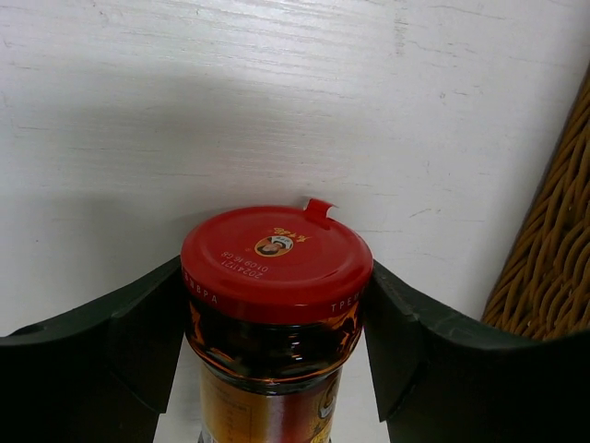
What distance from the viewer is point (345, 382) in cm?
21.9

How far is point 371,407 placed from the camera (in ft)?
0.773

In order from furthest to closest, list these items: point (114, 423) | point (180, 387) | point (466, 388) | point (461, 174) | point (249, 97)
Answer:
point (180, 387)
point (461, 174)
point (249, 97)
point (114, 423)
point (466, 388)

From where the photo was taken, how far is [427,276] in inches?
7.69

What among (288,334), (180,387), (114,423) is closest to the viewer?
(114,423)

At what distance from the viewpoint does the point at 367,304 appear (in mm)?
131

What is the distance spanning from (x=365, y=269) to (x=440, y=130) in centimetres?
8.0

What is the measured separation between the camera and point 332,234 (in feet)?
0.445

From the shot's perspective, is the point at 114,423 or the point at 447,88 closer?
the point at 114,423

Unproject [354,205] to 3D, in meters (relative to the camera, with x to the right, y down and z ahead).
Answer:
(0.030, -0.009, 0.166)

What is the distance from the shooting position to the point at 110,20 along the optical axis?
0.379 ft

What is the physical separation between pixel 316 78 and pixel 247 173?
0.046 meters

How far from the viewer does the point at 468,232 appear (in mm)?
188

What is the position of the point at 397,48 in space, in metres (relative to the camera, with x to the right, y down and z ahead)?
(0.043, -0.068, 0.139)

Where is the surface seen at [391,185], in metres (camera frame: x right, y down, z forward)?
(0.047, -0.018, 0.166)

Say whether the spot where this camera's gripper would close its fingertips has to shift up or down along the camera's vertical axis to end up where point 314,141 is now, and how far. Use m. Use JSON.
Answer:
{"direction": "up", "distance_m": 0.051}

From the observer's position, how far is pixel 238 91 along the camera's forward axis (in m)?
0.134

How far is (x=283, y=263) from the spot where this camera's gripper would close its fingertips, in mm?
34

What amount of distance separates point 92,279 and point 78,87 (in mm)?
78

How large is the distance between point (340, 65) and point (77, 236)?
0.123 m

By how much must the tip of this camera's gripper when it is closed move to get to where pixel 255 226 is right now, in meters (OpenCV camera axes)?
(-0.007, -0.016, -0.012)

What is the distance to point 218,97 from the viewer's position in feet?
0.436

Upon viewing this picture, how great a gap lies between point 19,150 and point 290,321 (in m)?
0.112

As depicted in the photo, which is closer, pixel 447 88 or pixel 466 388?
pixel 466 388

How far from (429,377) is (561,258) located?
0.143 m

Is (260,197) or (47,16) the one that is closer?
(47,16)

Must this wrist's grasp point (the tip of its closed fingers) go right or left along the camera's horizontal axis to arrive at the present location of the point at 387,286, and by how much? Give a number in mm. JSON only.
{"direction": "right", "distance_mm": 35}
